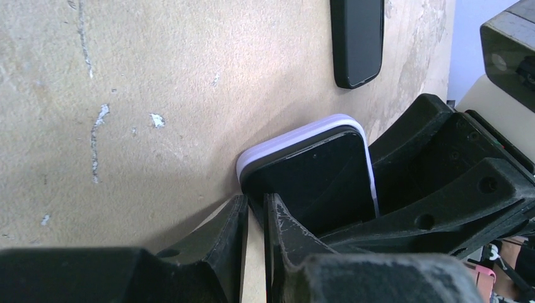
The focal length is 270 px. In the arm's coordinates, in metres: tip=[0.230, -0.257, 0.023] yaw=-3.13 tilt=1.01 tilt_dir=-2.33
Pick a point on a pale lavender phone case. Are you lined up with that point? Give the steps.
Pale lavender phone case: pixel (296, 136)
Going straight down, the gripper lands at: (256, 199)
Error right in the image ≈ 0.019 m
Error up in the image ≈ 0.035 m
Image right, in the arm's axes = (cos(yaw), sin(yaw)) = (cos(-3.13), sin(-3.13)) = (-1.000, -0.012)
Image up, in the arm's axes = (-sin(yaw), cos(yaw)) = (0.012, -1.000)
Move = error right * image right + error up * image up = 0.019 * (-1.000, -0.012) + 0.035 * (0.012, -1.000) = (-0.019, -0.035) m
New position = tip + move = (0.230, -0.257) + (-0.019, -0.035) = (0.211, -0.292) m
Length of the move = sqrt((-0.019)^2 + (-0.035)^2) = 0.040 m
Lined up (within 0.02 m)? 0.040 >= 0.02, so no
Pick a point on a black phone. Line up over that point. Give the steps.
Black phone: pixel (315, 183)
Going straight down, the gripper lands at: (256, 199)
Error right in the image ≈ 0.027 m
Error up in the image ≈ 0.008 m
Image right, in the arm's axes = (cos(yaw), sin(yaw)) = (cos(-3.13), sin(-3.13)) = (-1.000, -0.012)
Image up, in the arm's axes = (-sin(yaw), cos(yaw)) = (0.012, -1.000)
Move = error right * image right + error up * image up = 0.027 * (-1.000, -0.012) + 0.008 * (0.012, -1.000) = (-0.027, -0.008) m
New position = tip + move = (0.230, -0.257) + (-0.027, -0.008) = (0.203, -0.265) m
Length of the move = sqrt((-0.027)^2 + (-0.008)^2) = 0.028 m
Lined up before the move (within 0.02 m)? 0.028 >= 0.02, so no
